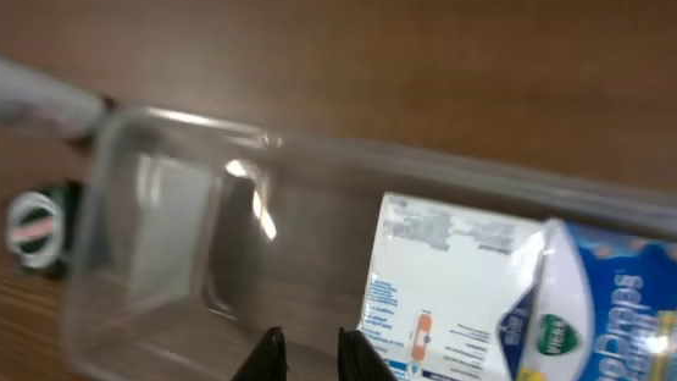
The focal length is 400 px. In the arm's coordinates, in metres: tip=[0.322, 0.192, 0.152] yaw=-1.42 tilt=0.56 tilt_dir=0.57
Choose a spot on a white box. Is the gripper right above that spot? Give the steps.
White box: at (449, 292)
Going straight down, the gripper lands at: (379, 282)
Gap right in the image ≈ 0.036 m
Gap up in the image ≈ -0.003 m
Image right, in the arm's axes = (cos(yaw), sin(yaw)) = (cos(-1.42), sin(-1.42)) = (0.150, -0.989)
Image up, in the arm's axes = (-sin(yaw), cos(yaw)) = (0.989, 0.150)
Move = gap right × image right + gap up × image up = 0.036 × (0.150, -0.989) + (-0.003) × (0.989, 0.150) = (0.002, -0.036) m
New position = tip + move = (0.322, 0.192) + (0.002, -0.036) = (0.324, 0.156) m
Length of the move = √(0.002² + (-0.036)²) = 0.036 m
Lined up (within 0.02 m)? 0.036 ≥ 0.02, so no
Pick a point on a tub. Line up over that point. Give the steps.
Tub: at (118, 263)
Going straight down, the gripper lands at: (379, 282)
Gap right in the image ≈ -0.205 m
Gap up in the image ≈ 0.001 m
Image right, in the arm's axes = (cos(yaw), sin(yaw)) = (cos(-1.42), sin(-1.42)) = (0.150, -0.989)
Image up, in the arm's axes = (-sin(yaw), cos(yaw)) = (0.989, 0.150)
Move = gap right × image right + gap up × image up = -0.205 × (0.150, -0.989) + 0.001 × (0.989, 0.150) = (-0.030, 0.203) m
New position = tip + move = (0.322, 0.192) + (-0.030, 0.203) = (0.292, 0.395) m
Length of the move = √((-0.030)² + 0.203²) = 0.205 m
Lined up before moving (within 0.02 m)? 0.205 ≥ 0.02, so no
